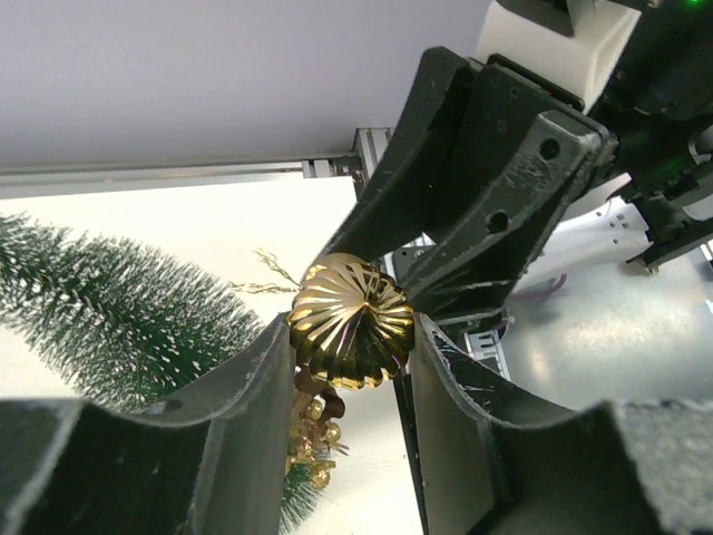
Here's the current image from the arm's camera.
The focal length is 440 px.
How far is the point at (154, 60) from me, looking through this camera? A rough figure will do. 51 cm
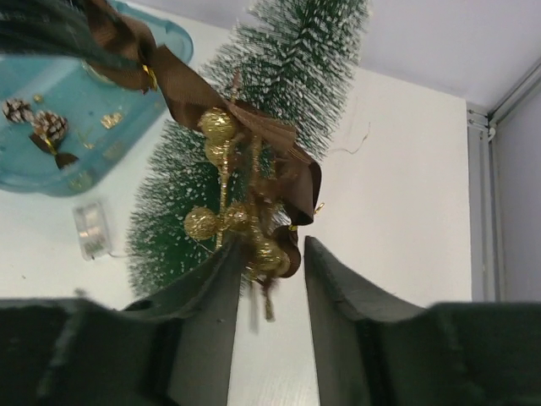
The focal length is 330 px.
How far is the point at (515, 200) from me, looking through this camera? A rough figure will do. 57 cm
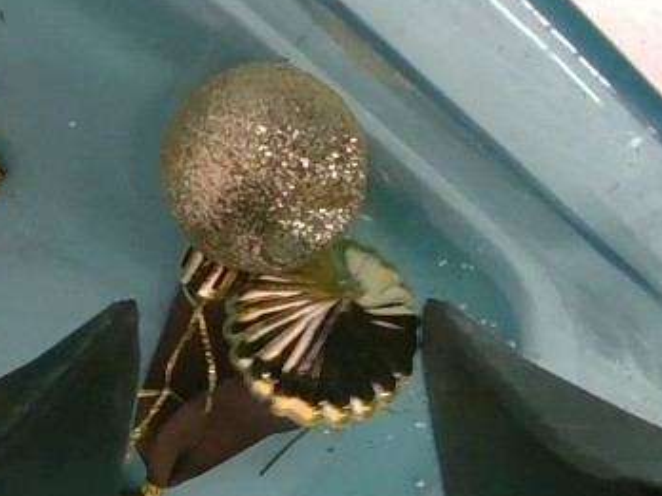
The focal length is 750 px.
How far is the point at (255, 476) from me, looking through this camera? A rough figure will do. 19 cm
